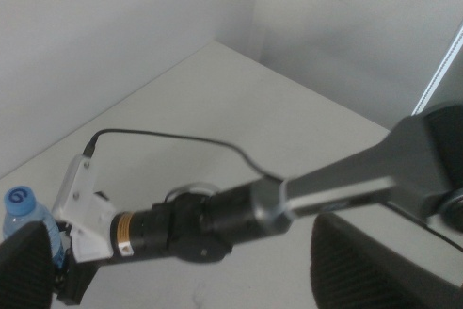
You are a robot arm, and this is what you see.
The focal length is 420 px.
The side offset from the fingertips to the bottle works out to 16.4 cm left.
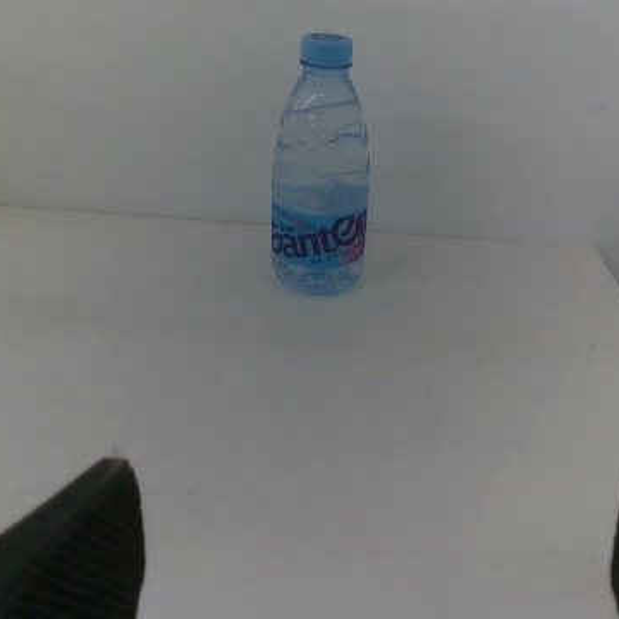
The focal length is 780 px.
The side offset from the fingertips to the bottle at (322, 153) works out to 1.7 cm left.
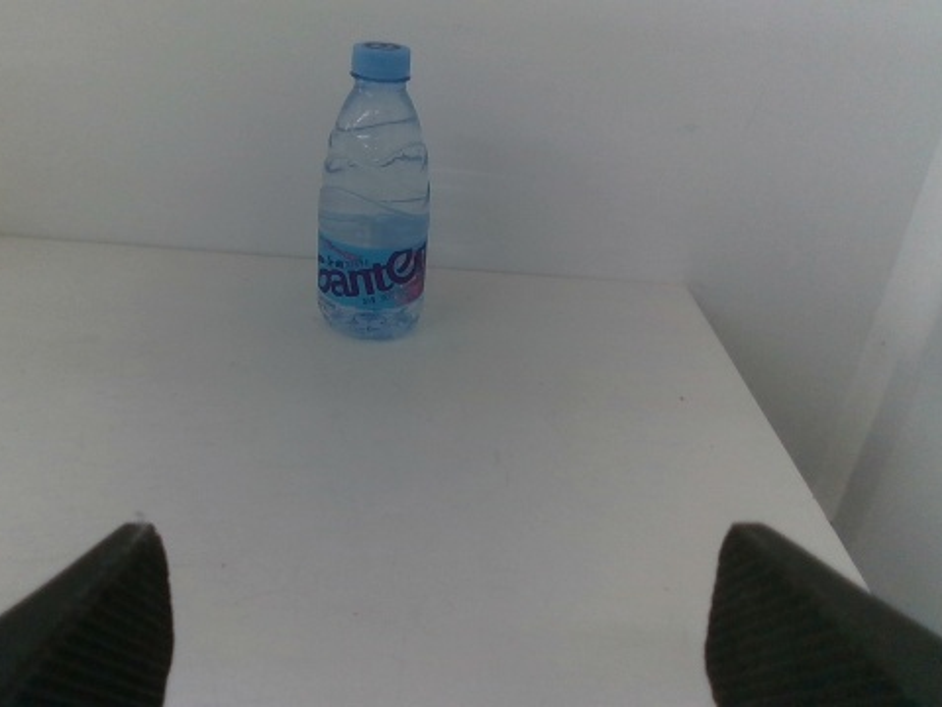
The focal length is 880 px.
The side offset from the fingertips to the bottle at (375, 185) works out to 1.7 cm left.
